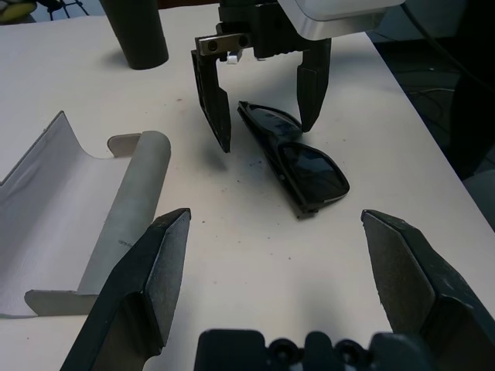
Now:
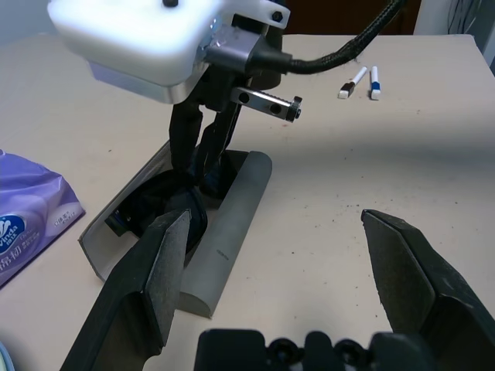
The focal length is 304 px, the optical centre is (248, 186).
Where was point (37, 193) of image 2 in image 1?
out of view
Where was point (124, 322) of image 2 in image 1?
on the gripper
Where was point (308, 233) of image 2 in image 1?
[216, 201]
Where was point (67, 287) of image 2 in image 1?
out of view
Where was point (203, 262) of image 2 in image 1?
[104, 257]
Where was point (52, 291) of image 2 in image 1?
out of view
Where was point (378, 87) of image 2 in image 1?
hidden
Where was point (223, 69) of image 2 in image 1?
moved
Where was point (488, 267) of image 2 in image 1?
[376, 192]
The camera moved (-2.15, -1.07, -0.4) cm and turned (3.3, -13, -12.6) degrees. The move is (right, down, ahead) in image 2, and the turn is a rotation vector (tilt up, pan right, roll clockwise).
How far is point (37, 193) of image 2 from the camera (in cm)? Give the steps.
In image 1: out of view, so can't triangulate
Estimated depth ≈ 23.0 cm
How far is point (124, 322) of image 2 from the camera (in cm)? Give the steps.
In image 1: it moves with the camera, so can't triangulate
Estimated depth ≈ 7.1 cm
